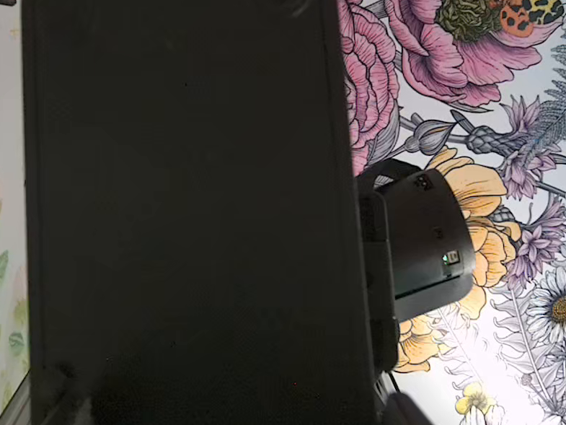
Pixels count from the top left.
**Question:** Does the spot at pixel (x=408, y=6) lie beyond 10 inches of the camera?
**Answer:** Yes.

**Question:** Depth estimate for the spot at pixel (x=257, y=19), please. Measure in inches.
**Answer:** 3.6

**Question:** Which of the two, the spot at pixel (x=125, y=120) or the spot at pixel (x=448, y=25), is further from the camera?
**Answer:** spot at pixel (x=448, y=25)

**Question:** How far is the spot at pixel (x=117, y=345) from where the picture was taken in inches?
**Answer:** 3.7

